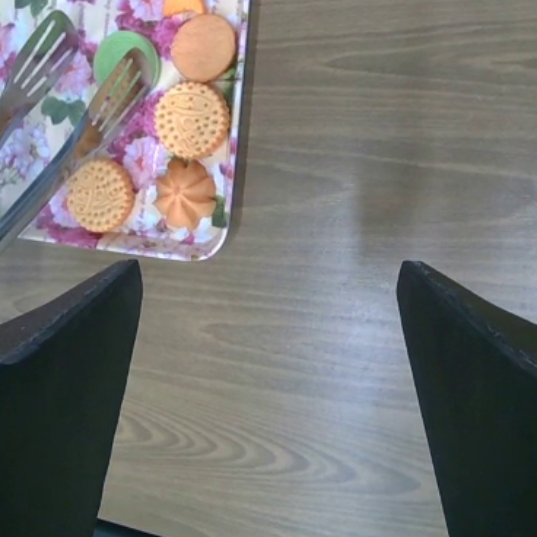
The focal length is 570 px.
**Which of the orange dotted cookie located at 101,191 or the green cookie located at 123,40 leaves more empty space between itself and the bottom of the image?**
the green cookie

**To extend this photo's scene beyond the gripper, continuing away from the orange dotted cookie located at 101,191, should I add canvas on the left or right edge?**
right

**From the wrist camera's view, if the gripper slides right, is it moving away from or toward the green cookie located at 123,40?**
away from

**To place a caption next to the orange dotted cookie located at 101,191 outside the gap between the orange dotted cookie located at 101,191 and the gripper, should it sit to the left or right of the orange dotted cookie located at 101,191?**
left

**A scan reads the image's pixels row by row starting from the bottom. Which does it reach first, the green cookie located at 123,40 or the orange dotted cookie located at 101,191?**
the orange dotted cookie

